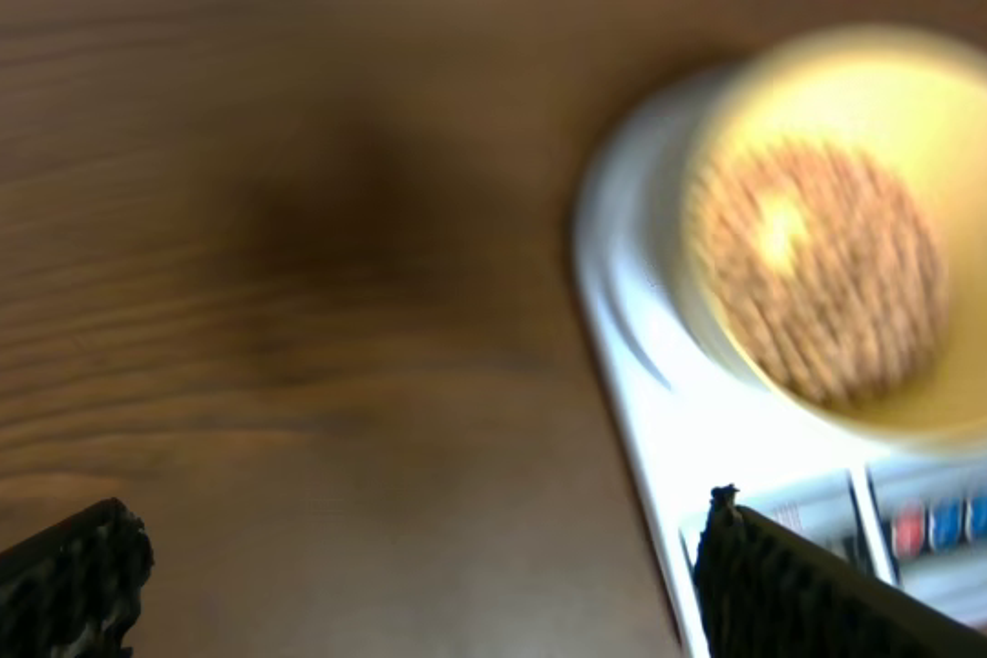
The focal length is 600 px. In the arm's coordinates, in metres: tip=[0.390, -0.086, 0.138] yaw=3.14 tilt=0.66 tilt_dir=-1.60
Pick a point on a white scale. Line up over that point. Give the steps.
White scale: at (711, 435)
Where the gripper would land: (416, 488)
Gap right in the picture: about 0.111 m
Gap up in the picture: about 0.021 m
Picture right, in the arm's axes = (cos(yaw), sin(yaw)) = (cos(3.14), sin(3.14)) = (-1.000, 0.002)
Picture up, in the arm's axes = (-sin(yaw), cos(yaw)) = (-0.002, -1.000)
Move = gap right * picture right + gap up * picture up = 0.111 * (-1.000, 0.002) + 0.021 * (-0.002, -1.000) = (-0.111, -0.021) m
Target = tip + move = (0.390, -0.086) + (-0.111, -0.021) = (0.279, -0.107) m
Distance to move = sqrt((-0.111)^2 + (-0.021)^2) = 0.113 m
Lined up already (within 0.02 m)? 0.113 >= 0.02, so no
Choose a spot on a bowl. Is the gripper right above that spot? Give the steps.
Bowl: at (891, 92)
Where the gripper would land: (416, 488)
Gap right in the picture: about 0.154 m
Gap up in the picture: about 0.129 m
Picture right, in the arm's axes = (cos(yaw), sin(yaw)) = (cos(3.14), sin(3.14)) = (-1.000, 0.002)
Picture up, in the arm's axes = (-sin(yaw), cos(yaw)) = (-0.002, -1.000)
Move = gap right * picture right + gap up * picture up = 0.154 * (-1.000, 0.002) + 0.129 * (-0.002, -1.000) = (-0.154, -0.129) m
Target = tip + move = (0.390, -0.086) + (-0.154, -0.129) = (0.236, -0.215) m
Distance to move = sqrt((-0.154)^2 + (-0.129)^2) = 0.201 m
Lined up (within 0.02 m)? 0.201 >= 0.02, so no
